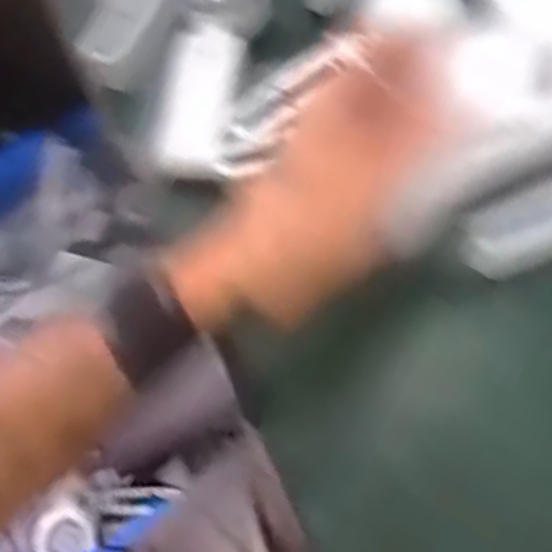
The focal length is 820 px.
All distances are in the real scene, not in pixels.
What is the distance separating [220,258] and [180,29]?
21.5 cm

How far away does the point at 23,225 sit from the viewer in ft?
3.027

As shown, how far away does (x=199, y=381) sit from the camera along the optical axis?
1.111ft

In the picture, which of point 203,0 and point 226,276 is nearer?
point 226,276

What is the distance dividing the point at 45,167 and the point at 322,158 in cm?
61.7

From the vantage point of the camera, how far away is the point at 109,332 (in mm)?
358

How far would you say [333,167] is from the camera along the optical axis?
1.190 ft

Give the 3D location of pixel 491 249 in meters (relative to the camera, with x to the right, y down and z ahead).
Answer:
(0.117, -0.016, 0.444)

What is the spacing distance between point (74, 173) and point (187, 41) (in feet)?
1.457

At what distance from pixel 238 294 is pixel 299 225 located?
0.040m

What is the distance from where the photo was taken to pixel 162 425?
34.3 centimetres

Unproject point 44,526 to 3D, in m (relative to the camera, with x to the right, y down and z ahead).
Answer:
(-0.212, 0.225, 0.792)

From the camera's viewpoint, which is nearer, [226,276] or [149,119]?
[226,276]

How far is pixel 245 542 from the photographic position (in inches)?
22.35

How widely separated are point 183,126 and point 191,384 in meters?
0.208

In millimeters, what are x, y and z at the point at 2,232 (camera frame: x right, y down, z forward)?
(-305, -52, 918)

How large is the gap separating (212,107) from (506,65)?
18.3 centimetres

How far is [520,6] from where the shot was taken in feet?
1.625

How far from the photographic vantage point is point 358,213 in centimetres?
37.4

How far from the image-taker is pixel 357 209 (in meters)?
0.372
